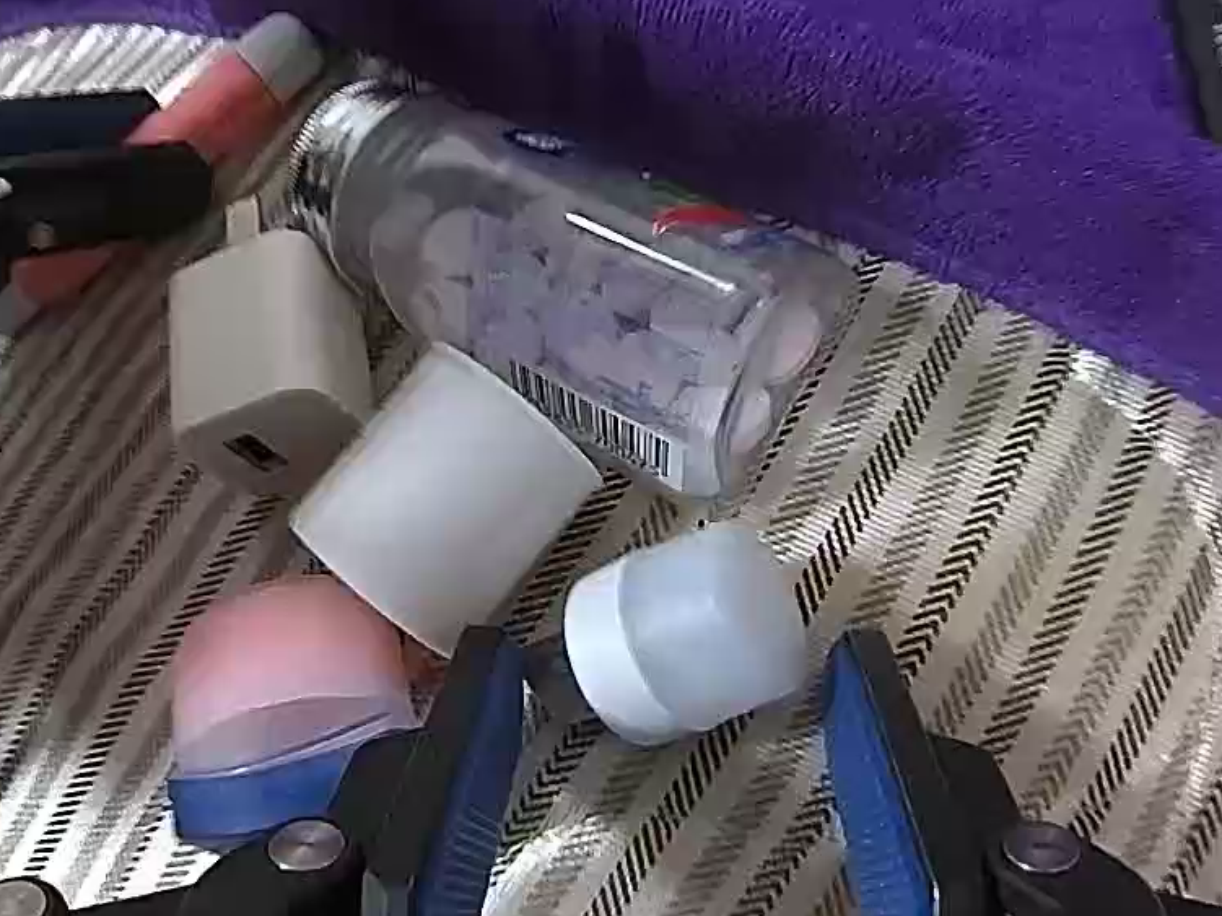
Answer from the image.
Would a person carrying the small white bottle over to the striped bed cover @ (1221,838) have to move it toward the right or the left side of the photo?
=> right
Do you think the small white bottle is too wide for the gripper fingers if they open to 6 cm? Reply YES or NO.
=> NO
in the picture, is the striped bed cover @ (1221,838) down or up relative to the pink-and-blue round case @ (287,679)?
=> down
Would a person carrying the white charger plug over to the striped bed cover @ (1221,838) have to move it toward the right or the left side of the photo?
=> right
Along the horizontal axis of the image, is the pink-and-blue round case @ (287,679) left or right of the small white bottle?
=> left
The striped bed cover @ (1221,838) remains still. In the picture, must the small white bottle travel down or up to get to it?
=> down
